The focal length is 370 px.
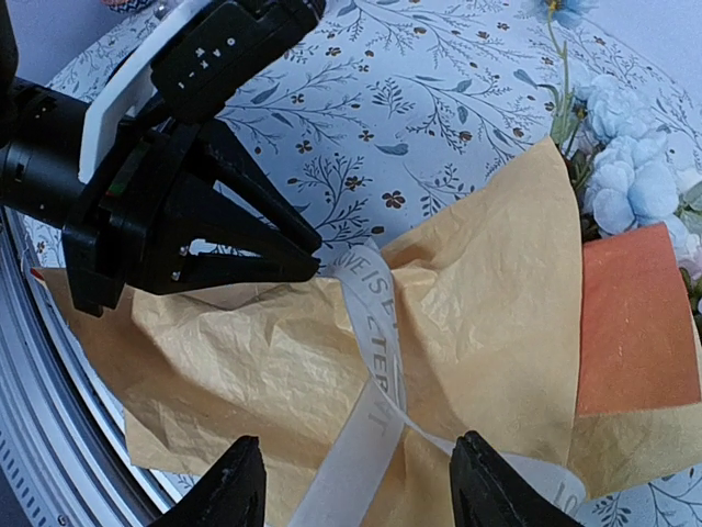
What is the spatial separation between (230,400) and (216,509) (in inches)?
4.01

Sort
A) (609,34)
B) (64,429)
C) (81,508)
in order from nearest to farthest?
(81,508) → (64,429) → (609,34)

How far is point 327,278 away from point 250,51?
12.1 centimetres

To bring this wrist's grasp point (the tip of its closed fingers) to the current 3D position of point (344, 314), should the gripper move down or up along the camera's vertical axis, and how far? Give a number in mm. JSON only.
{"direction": "up", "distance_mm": 27}

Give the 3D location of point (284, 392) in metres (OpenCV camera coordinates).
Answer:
(-0.031, 0.060, 0.161)

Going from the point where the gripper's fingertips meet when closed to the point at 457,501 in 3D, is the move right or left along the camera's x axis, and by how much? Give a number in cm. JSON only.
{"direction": "right", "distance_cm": 2.8}

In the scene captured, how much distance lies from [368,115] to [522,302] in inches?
8.97

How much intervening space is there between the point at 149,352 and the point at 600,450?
10.27 inches

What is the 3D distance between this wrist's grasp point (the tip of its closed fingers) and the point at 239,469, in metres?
0.03

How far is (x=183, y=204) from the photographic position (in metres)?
0.12

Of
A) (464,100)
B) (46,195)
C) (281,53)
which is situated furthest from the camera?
(464,100)

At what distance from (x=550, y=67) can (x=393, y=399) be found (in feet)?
1.28

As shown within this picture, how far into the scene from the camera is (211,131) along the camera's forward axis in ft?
0.47

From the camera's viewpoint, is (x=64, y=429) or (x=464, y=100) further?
(x=464, y=100)

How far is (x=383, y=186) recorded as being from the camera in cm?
29.3

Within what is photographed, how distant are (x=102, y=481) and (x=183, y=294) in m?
0.20

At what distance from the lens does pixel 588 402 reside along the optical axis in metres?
0.12

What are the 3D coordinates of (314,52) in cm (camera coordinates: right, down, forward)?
(-4.2, -22.6, 36.1)

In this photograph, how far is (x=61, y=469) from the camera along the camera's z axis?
218 millimetres

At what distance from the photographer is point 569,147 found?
235 millimetres

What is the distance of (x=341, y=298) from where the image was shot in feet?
0.59

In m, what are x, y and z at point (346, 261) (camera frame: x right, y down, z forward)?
(-0.003, 0.000, 0.188)

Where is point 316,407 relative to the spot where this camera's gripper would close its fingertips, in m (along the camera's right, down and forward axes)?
(-0.017, 0.013, 0.064)

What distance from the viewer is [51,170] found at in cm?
10.7

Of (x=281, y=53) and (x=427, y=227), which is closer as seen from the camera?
(x=281, y=53)

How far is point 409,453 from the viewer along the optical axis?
14.3cm

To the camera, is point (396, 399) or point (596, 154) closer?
point (396, 399)
